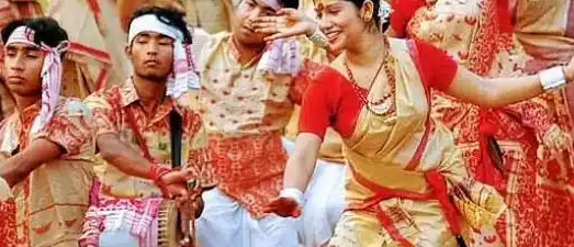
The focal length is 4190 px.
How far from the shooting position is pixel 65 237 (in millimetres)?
12575

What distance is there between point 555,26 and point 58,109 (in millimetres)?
1619

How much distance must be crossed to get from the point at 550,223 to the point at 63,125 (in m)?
1.66

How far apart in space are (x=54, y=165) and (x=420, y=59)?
239 cm

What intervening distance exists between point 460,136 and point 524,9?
1039 millimetres

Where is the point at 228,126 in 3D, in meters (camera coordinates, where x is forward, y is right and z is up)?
(15.01, -0.21, -0.01)

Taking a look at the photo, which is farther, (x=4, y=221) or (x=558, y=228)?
(x=558, y=228)

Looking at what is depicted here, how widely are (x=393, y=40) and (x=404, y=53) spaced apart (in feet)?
0.38

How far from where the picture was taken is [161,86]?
13.6 meters

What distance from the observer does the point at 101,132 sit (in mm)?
13275

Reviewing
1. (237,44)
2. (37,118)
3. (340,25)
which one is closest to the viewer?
(340,25)

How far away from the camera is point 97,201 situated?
42.8 feet

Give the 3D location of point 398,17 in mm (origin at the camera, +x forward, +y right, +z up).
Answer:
(12251, 327, 311)

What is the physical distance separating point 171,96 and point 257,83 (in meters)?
1.34

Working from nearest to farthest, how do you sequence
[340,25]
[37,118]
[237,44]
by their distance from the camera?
1. [340,25]
2. [37,118]
3. [237,44]

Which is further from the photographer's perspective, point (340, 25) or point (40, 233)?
point (40, 233)

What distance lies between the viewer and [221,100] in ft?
49.0

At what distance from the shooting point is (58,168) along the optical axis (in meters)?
12.6

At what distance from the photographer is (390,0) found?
12.5 m

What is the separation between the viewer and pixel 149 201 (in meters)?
13.6

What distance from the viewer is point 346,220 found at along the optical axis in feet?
34.6

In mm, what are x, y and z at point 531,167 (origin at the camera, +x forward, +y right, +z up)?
(12737, 744, -134)

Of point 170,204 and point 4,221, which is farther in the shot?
point 170,204
